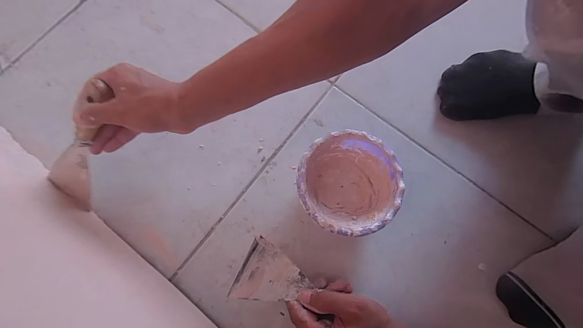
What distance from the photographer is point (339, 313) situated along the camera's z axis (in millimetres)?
293

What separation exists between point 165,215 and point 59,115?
0.737 feet

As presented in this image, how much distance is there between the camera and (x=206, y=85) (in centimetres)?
27.5

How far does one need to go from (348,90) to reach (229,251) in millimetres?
290

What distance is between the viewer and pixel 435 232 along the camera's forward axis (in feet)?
1.247

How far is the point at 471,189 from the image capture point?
0.393 meters

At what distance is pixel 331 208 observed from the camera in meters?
0.382

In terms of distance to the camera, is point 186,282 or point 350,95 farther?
point 350,95

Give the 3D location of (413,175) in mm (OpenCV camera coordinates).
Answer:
(177, 17, 399)

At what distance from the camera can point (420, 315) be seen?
34.6cm

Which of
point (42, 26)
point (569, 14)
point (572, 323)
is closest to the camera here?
point (569, 14)

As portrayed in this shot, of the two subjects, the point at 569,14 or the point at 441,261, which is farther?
the point at 441,261

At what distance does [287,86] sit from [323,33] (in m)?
0.063

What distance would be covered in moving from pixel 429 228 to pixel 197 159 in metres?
0.339

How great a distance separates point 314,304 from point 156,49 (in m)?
0.427

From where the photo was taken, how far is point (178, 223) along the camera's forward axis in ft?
1.234

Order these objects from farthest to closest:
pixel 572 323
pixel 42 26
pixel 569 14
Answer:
pixel 42 26 → pixel 572 323 → pixel 569 14

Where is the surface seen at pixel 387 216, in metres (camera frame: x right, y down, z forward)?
(0.114, 0.062, 0.327)

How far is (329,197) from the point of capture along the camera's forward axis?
38.4 centimetres

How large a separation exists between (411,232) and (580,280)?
0.678ft

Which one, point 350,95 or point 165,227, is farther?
point 350,95

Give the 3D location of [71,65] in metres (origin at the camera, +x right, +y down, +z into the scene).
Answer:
(-0.339, -0.151, 0.423)

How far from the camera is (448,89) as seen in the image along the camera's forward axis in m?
0.407
